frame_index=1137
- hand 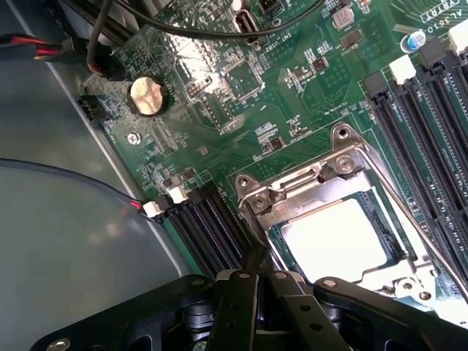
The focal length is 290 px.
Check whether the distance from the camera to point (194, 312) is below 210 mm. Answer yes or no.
Yes.
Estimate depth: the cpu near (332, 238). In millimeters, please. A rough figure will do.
Approx. 145 mm.
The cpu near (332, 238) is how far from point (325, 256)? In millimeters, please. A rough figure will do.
Approx. 12 mm.
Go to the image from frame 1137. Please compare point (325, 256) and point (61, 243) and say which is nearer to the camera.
Point (61, 243).
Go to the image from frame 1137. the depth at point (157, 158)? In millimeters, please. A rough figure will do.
Approx. 171 mm.
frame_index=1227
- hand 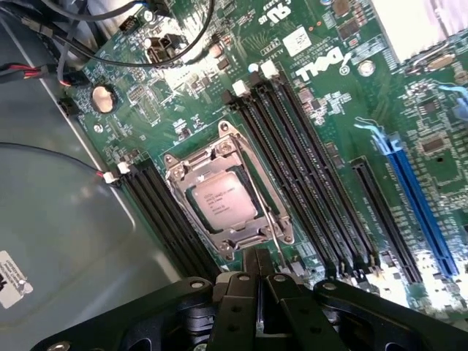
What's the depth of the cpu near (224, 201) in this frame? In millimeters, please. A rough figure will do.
Approx. 215 mm.
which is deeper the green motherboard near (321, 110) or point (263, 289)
The green motherboard near (321, 110).
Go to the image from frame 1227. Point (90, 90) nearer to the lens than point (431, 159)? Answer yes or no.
No.
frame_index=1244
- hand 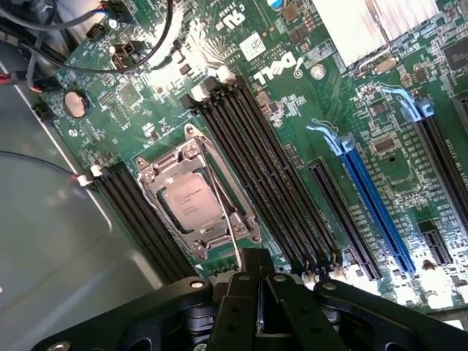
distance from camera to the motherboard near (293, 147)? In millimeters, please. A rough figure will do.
Approx. 186 mm.
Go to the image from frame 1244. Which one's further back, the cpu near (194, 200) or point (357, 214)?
The cpu near (194, 200).
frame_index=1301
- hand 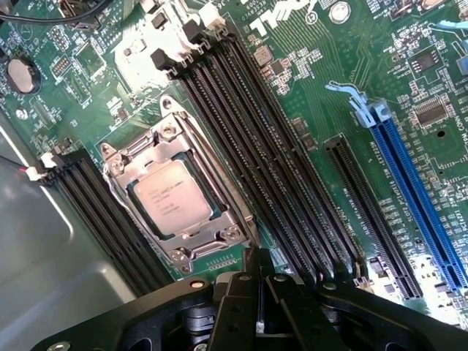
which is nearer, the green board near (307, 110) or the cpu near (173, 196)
The green board.
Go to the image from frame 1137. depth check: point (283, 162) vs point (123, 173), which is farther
Point (123, 173).
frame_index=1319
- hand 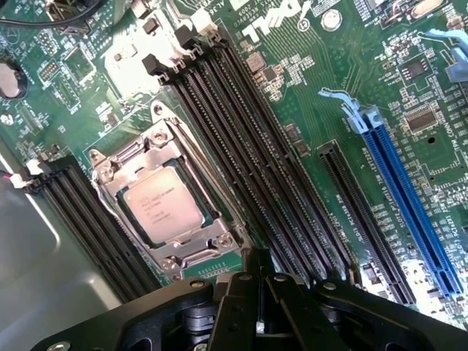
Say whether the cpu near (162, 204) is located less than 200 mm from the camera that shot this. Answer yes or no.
Yes.
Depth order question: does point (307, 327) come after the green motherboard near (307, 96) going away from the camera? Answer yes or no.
No.
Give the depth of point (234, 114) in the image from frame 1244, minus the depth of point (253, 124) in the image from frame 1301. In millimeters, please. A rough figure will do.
44 mm.
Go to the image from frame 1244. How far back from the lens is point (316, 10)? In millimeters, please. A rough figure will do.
Approx. 154 mm.
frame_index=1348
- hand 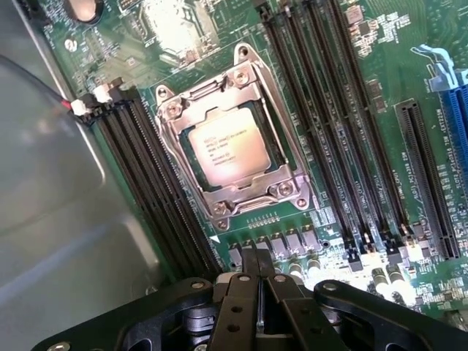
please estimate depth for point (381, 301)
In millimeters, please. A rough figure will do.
Approx. 93 mm.
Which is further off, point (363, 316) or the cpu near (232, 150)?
The cpu near (232, 150).
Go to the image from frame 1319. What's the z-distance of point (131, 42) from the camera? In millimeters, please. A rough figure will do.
Approx. 149 mm.
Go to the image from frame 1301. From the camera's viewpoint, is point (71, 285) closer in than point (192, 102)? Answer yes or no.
No.
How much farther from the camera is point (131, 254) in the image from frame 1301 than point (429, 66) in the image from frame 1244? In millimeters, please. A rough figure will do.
60 mm.
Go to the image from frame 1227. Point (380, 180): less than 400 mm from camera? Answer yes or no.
Yes.
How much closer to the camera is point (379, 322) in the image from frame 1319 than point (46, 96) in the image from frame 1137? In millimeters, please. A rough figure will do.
69 mm.
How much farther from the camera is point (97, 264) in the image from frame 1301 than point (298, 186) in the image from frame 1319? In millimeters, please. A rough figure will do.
75 mm.
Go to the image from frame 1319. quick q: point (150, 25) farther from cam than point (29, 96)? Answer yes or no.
No.
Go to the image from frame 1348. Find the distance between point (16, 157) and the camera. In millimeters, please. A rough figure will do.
Approx. 153 mm.
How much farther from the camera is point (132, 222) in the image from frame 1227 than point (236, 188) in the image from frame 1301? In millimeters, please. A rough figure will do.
97 mm.
